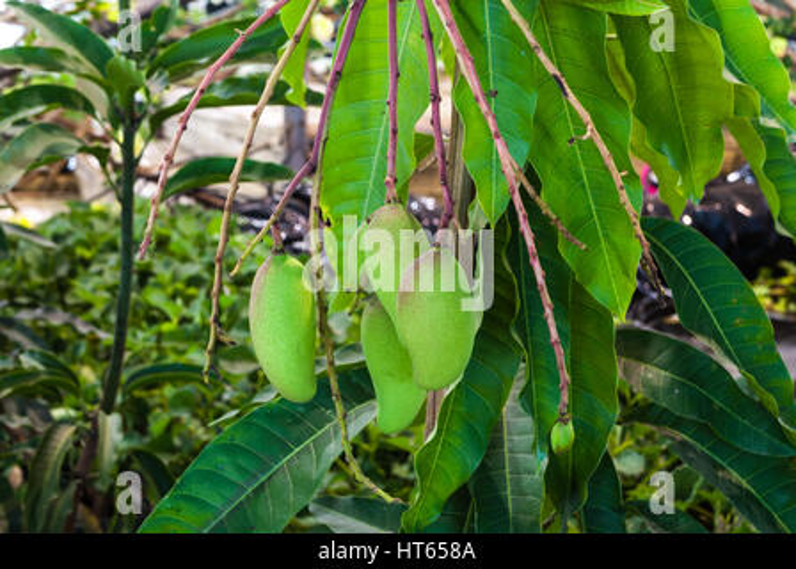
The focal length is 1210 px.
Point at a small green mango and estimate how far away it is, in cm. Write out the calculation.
Position in the image: (285, 328)
Edges: (274, 255), (294, 400)
Apparent size = √((294 - 274)² + (400 - 255)²) = 146 px
Actual size ≈ 8.6 cm
Distance from the camera = focal length · actual size / apparent size = 1210 · 8.6 / 146 = 71.3 cm
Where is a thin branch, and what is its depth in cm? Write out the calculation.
Position in the image: (331, 360)
Edges: (317, 182), (388, 502)
Apparent size = √((388 - 317)² + (502 - 182)²) = 328 px
Actual size ≈ 19.5 cm
Distance from the camera = focal length · actual size / apparent size = 1210 · 19.5 / 328 = 71.9 cm
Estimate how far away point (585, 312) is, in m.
1.00
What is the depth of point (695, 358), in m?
1.10
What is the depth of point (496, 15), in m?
0.86
